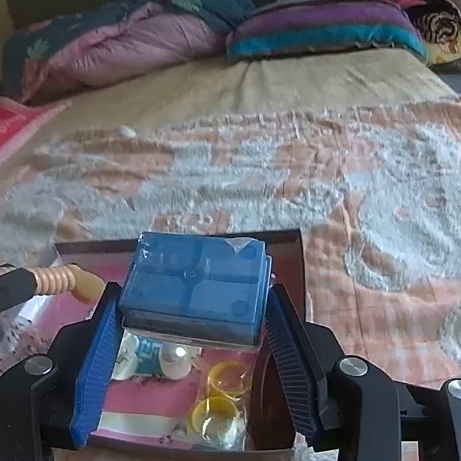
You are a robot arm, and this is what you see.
Planning a pinch grasp on the small box near column 199, row 289: how wide is it (cm)?
~4.0 centimeters
I need to know which is nearer the camera, the bedspread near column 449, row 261 or the small box near column 199, row 289.
The small box
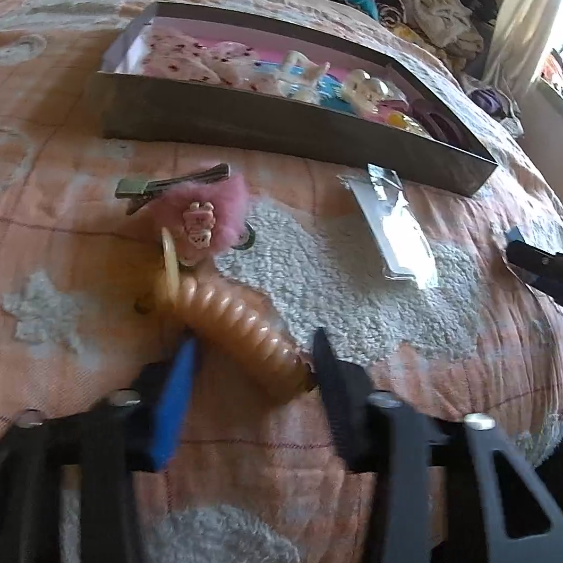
Planning a pinch grasp on the pink fluffy clip: how wide is it (cm)?
~3.2 centimeters
I need to know which is nearer the camera, the shallow dark box or the pink fluffy clip.
The pink fluffy clip
